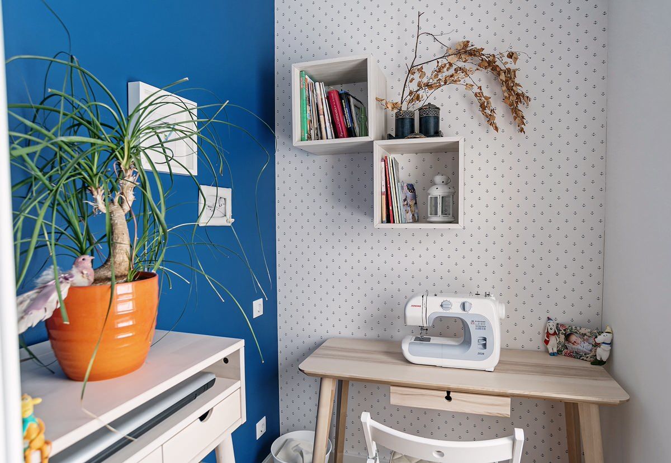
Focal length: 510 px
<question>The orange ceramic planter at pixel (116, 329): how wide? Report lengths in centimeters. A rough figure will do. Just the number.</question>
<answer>26</answer>
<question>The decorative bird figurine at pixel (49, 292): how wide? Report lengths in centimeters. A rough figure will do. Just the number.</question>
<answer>7</answer>
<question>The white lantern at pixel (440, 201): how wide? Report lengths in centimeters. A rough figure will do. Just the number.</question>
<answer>10</answer>
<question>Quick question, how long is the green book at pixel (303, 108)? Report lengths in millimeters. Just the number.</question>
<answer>293</answer>
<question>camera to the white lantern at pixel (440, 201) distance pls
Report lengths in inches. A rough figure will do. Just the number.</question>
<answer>84</answer>
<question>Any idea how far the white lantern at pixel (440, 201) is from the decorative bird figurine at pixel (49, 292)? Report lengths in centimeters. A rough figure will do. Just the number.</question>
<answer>153</answer>
